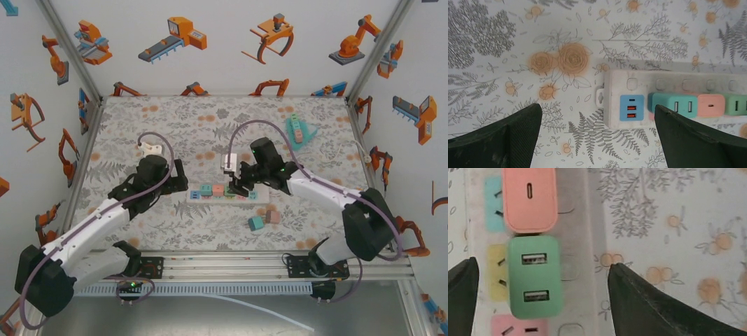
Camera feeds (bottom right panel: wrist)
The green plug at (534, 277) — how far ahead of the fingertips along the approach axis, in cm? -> 1.1
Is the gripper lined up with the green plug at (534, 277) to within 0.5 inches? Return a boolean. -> false
